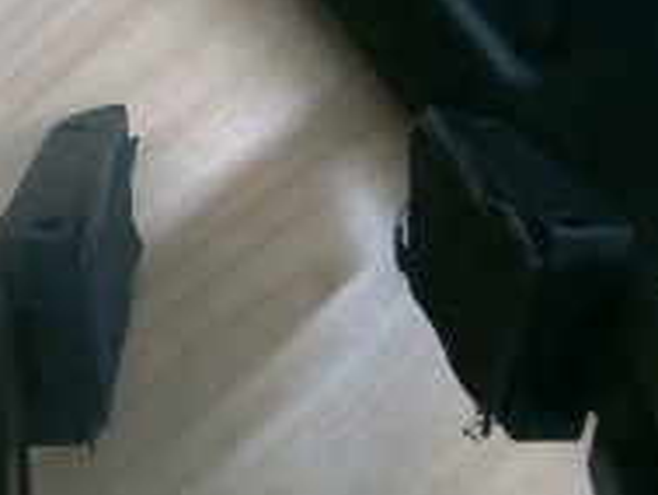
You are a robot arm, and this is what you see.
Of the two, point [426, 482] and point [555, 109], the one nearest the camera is point [555, 109].
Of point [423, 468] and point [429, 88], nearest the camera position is point [429, 88].
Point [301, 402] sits 12.0 cm from the camera.
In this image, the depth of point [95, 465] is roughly 10.9 cm.
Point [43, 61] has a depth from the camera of 10.4 cm.
